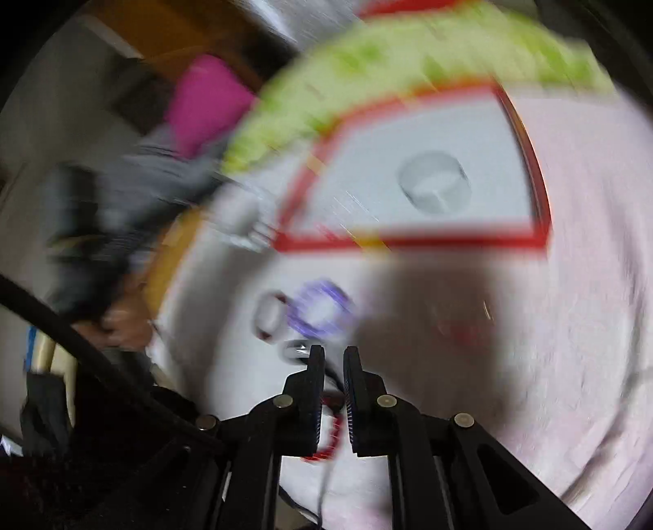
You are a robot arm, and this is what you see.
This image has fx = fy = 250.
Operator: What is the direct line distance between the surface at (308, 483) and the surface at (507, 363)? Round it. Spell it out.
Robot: sixteen centimetres
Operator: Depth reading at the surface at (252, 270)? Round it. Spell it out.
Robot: thirty-one centimetres
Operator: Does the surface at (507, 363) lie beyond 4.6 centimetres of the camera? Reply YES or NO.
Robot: YES
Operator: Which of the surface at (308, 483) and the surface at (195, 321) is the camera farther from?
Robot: the surface at (195, 321)
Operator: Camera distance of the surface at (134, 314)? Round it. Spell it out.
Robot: fifteen centimetres
